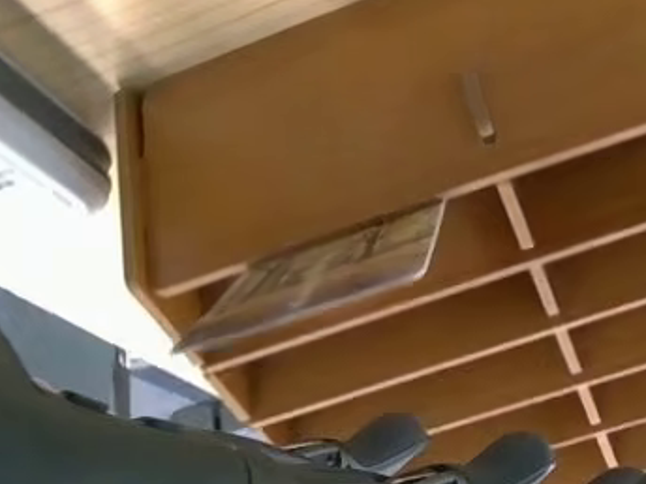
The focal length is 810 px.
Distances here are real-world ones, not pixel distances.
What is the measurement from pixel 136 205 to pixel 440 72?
0.292 ft

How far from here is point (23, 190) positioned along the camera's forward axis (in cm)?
24.2

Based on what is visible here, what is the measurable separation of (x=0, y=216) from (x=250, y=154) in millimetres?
77

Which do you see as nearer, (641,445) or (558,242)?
(558,242)

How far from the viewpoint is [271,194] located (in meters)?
0.217

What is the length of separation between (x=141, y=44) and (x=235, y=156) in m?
0.043

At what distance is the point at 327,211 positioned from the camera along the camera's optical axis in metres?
0.206

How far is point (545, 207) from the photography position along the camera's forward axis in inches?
8.15

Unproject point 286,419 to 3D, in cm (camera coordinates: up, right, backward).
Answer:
(-5.6, -1.1, -26.0)

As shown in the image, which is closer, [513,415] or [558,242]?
[558,242]

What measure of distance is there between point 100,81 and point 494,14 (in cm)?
11.5

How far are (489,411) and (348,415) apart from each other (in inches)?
1.82

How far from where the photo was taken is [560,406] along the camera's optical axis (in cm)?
25.0

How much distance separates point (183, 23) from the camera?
0.776 feet

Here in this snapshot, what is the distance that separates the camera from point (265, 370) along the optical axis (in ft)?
0.829

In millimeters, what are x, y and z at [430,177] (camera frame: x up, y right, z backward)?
(16, 27, -197)

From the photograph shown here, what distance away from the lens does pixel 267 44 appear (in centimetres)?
24.1

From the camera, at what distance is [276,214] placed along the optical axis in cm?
21.3

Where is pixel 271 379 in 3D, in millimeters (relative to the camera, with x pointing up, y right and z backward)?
(-42, -15, -250)

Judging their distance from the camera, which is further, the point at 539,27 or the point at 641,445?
the point at 641,445

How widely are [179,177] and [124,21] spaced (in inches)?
1.72
